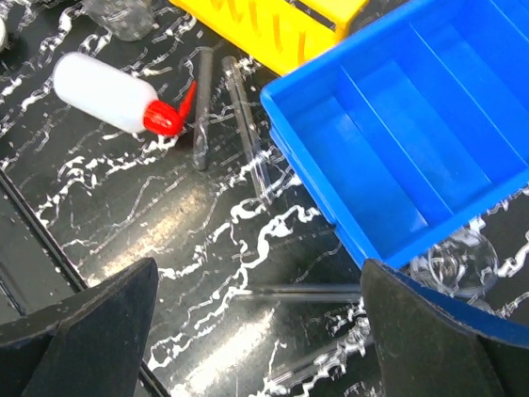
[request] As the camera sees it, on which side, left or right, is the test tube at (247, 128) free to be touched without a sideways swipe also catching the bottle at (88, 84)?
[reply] Right
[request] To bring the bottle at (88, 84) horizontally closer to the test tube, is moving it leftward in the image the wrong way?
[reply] Yes
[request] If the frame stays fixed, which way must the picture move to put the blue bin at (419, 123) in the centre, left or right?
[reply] Left
